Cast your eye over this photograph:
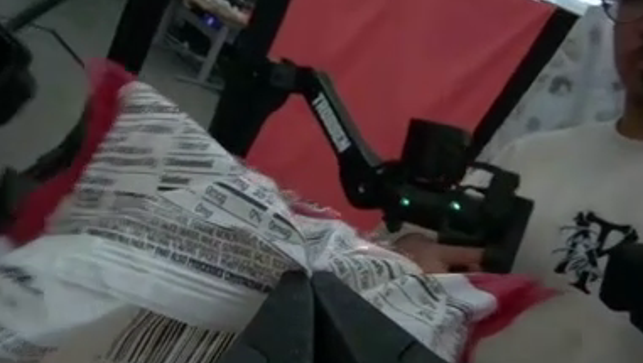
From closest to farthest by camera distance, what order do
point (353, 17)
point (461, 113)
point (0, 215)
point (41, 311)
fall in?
1. point (41, 311)
2. point (0, 215)
3. point (461, 113)
4. point (353, 17)

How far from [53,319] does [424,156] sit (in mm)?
542

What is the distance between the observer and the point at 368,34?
2.641 metres

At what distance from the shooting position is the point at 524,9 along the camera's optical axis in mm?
2371

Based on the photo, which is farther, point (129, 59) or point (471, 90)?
point (471, 90)

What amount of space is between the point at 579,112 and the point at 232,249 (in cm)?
225.1

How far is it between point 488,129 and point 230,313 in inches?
90.33

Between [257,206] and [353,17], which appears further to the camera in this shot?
[353,17]

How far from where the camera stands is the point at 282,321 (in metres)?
0.080

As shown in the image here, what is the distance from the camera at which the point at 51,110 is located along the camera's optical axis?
3.251 meters

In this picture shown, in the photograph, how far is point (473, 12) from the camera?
8.029ft

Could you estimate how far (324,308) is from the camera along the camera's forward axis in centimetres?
8.7

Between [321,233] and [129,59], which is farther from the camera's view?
[129,59]

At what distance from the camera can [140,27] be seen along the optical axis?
2.142ft

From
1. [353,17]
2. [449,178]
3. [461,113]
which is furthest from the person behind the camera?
[353,17]

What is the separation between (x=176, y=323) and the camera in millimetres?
116

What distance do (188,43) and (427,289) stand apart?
580.6 cm

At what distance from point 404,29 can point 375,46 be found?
0.146 meters

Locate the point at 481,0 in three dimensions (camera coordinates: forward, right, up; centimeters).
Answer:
(244.6, 67.6, 77.0)

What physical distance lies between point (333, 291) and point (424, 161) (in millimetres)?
545

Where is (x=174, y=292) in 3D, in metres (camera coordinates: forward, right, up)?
(0.117, -0.033, -0.025)

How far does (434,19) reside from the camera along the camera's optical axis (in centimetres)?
251.0

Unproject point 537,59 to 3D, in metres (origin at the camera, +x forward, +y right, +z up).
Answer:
(2.297, 0.853, 0.482)
